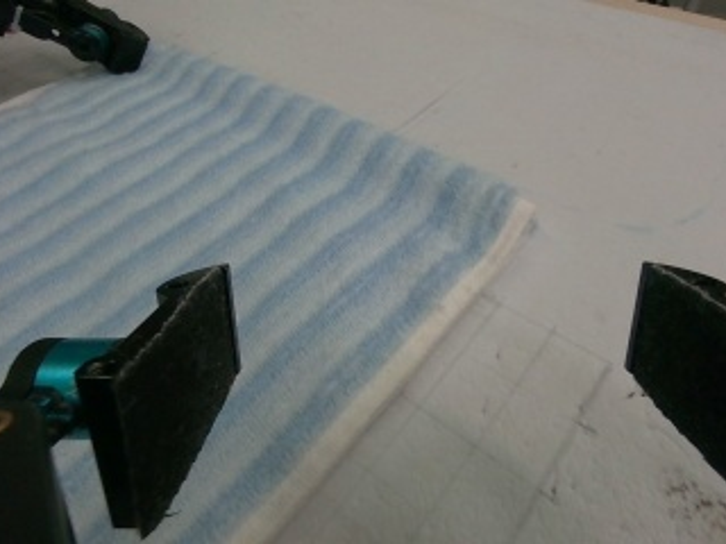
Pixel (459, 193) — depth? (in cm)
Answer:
20.5 centimetres.
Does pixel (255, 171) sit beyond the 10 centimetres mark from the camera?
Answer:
Yes.
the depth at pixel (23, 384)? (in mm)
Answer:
72 millimetres.
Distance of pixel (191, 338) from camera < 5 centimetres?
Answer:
No.
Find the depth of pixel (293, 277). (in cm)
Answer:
18.2 centimetres.
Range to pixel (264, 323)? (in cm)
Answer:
17.0 centimetres.
